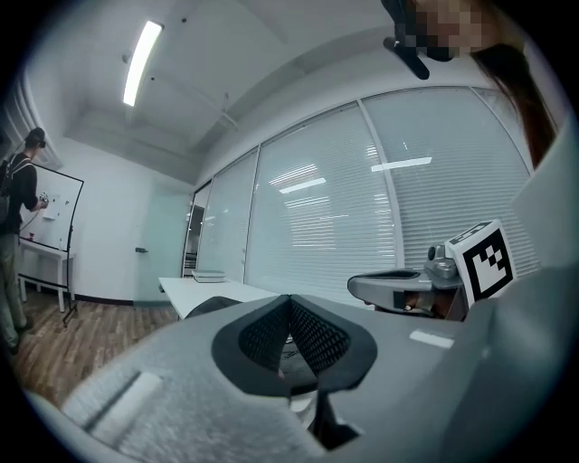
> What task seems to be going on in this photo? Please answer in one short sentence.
A gripper is being used in an office-like room, but the specific task is not clear.
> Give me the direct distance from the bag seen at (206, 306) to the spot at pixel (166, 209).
around 282.5 cm
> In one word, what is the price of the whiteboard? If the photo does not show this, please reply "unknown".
Unknown
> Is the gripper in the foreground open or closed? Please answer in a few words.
Closed, or nearly so.
